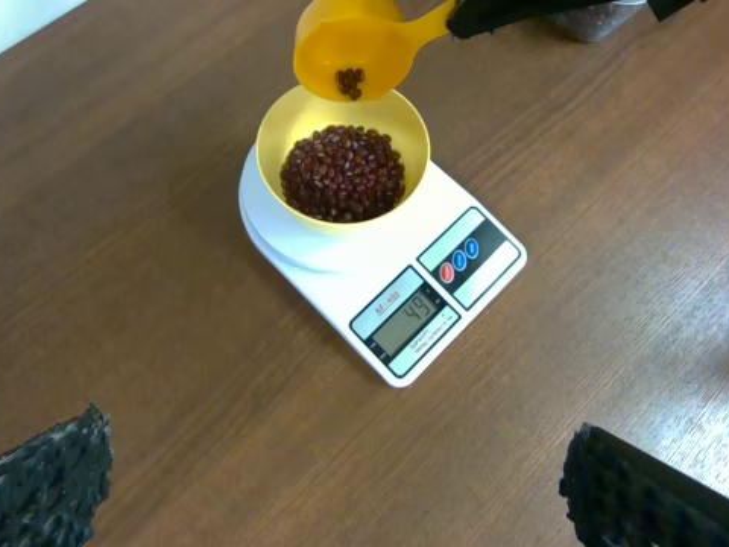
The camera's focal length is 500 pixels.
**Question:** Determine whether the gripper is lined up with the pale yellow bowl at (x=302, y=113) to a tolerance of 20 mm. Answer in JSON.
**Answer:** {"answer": false}

